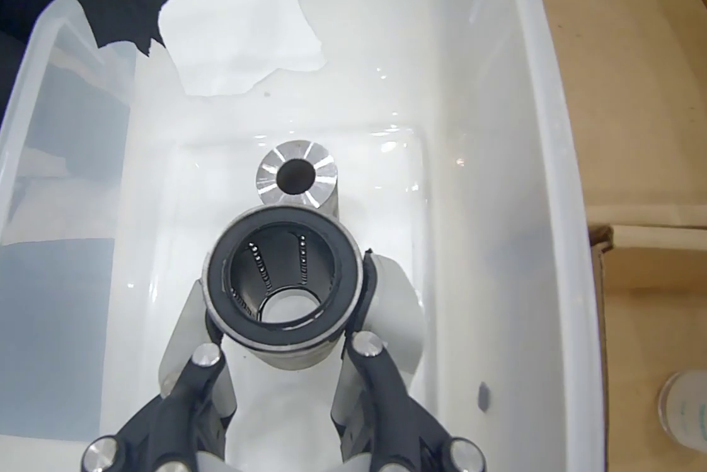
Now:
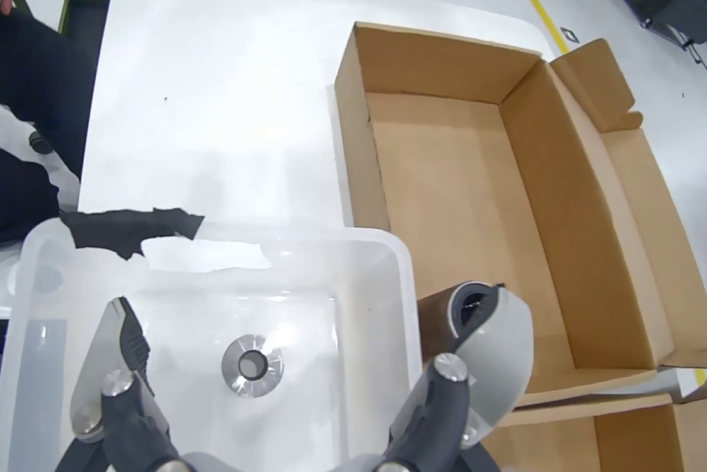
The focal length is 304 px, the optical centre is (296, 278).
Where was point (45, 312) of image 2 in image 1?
[60, 101]
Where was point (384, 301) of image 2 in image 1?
[494, 51]
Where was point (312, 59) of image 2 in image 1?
out of view
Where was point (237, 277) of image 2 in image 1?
[290, 106]
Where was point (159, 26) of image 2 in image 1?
out of view
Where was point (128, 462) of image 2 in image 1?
on the gripper
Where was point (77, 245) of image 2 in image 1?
[97, 40]
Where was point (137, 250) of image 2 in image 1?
[155, 33]
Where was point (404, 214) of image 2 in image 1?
hidden
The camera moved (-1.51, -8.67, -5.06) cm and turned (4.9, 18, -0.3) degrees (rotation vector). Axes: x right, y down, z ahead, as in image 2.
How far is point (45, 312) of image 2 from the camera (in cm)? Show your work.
In image 1: (60, 101)
Lens distortion: too large to triangulate
Estimated depth ≈ 14.8 cm
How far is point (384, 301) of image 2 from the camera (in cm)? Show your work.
In image 1: (494, 51)
Lens distortion: too large to triangulate
Estimated depth ≈ 17.9 cm
